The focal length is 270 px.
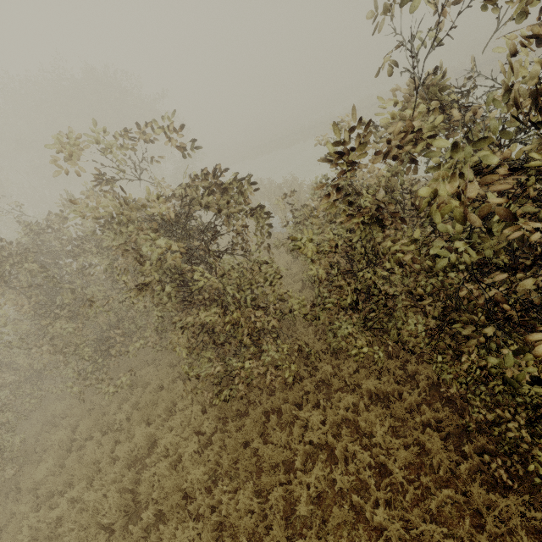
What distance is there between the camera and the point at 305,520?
5352 mm

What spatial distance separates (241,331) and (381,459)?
386 cm

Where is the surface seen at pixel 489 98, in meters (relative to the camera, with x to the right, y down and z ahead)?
(1.77, -1.39, 2.19)

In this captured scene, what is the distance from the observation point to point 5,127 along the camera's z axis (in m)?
22.3

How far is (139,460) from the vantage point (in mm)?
7844

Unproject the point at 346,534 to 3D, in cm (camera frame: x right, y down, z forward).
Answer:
(138, 479, 492)

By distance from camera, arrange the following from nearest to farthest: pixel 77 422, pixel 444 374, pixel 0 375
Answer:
pixel 444 374, pixel 0 375, pixel 77 422

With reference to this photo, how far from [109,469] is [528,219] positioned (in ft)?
34.9

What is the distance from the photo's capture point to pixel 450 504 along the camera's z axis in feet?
15.7

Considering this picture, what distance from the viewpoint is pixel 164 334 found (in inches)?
409

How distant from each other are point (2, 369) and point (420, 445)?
13217 mm

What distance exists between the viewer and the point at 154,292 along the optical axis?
5703 mm

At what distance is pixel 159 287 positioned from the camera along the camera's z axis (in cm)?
512

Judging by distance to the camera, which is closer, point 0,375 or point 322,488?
point 322,488

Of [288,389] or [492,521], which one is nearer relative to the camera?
[492,521]

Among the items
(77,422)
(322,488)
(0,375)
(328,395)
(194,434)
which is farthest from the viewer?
(77,422)

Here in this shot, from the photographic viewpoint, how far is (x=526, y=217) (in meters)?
2.73

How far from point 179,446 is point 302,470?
3.69 meters

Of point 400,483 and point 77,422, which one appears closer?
point 400,483

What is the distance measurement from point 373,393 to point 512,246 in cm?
465

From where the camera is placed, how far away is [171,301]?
5980 millimetres

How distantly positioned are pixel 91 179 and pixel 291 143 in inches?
1014

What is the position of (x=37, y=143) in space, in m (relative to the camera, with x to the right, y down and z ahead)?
(-20.16, -11.02, 23.42)
